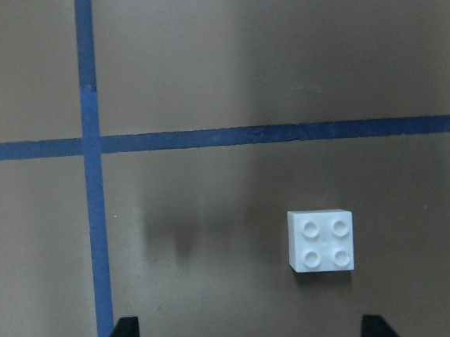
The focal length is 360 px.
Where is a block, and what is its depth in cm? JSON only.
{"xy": [320, 234], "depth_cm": 19.8}
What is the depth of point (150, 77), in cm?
21.5
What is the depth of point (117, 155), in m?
0.216
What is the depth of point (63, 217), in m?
0.216
